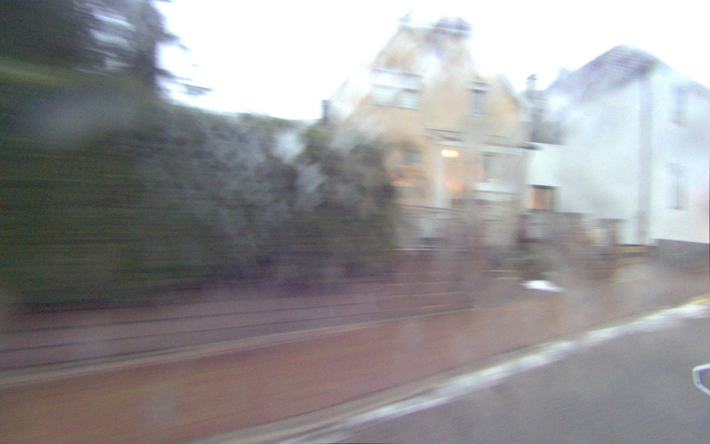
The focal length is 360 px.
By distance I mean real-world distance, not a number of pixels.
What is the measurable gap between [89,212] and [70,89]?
39.6 inches

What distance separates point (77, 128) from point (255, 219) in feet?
5.44

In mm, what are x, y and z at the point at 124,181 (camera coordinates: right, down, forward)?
(-2031, -358, 3175)

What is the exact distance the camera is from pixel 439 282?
226 inches

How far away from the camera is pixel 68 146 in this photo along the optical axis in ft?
9.87

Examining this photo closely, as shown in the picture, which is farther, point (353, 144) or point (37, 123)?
point (353, 144)

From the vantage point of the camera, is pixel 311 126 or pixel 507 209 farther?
pixel 507 209

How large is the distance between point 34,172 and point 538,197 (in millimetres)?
14865

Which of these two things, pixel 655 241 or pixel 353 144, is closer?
pixel 353 144

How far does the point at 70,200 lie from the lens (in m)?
2.98

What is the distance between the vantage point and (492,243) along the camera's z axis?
35.4 feet

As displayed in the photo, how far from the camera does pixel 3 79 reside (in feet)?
9.25

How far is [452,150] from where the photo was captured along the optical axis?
13.2 metres

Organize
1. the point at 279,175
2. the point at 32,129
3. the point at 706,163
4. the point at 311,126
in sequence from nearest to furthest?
the point at 32,129, the point at 279,175, the point at 311,126, the point at 706,163

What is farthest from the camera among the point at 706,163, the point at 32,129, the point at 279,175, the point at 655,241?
the point at 706,163

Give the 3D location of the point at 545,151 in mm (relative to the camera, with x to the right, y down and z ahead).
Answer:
(7230, -2696, 14030)

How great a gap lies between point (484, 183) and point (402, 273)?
7.92m

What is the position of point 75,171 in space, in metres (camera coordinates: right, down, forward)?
(-2.34, -0.43, 3.01)

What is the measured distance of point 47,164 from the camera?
2958mm

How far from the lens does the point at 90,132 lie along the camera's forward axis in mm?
3082

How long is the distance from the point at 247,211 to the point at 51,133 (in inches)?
65.9

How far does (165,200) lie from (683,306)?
843 cm

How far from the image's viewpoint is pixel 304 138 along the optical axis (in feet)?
14.0
